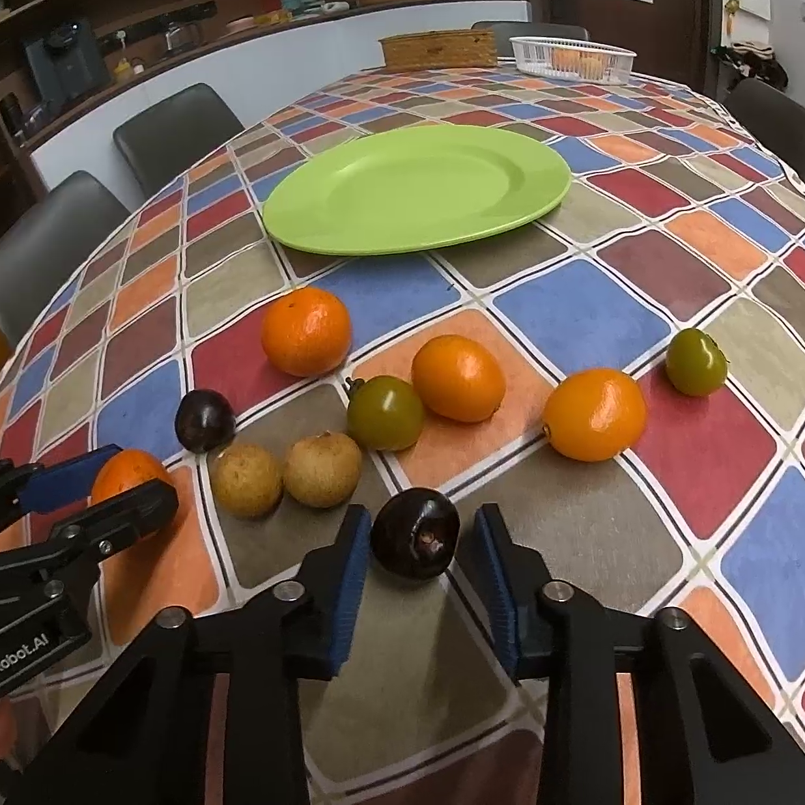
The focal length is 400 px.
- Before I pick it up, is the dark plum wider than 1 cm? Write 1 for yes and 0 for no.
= 1
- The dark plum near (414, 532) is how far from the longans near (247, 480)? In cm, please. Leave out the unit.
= 6.0
